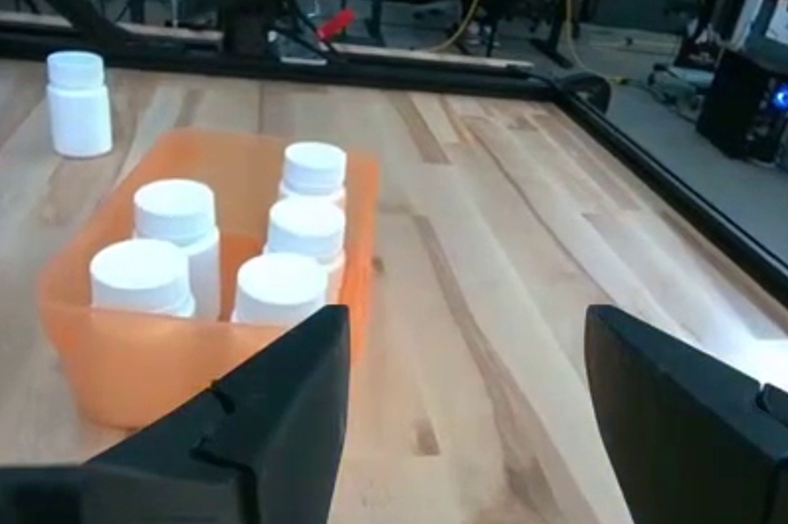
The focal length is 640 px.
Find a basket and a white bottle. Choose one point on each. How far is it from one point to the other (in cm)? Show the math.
Basket: pixel (141, 360), depth ~ 23.9 cm
White bottle: pixel (80, 113), depth ~ 46.0 cm
Offset across the image ~ 19.5 cm
Depth offset = 46.0 - 23.9 = 22.1 cm
Distance = sqrt(offset across the image**2 + depth offset**2) = sqrt(19.5**2 + 22.1**2) = 29.5 cm
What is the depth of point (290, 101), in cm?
65.1
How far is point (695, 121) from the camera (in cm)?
340.3
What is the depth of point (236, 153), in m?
0.39
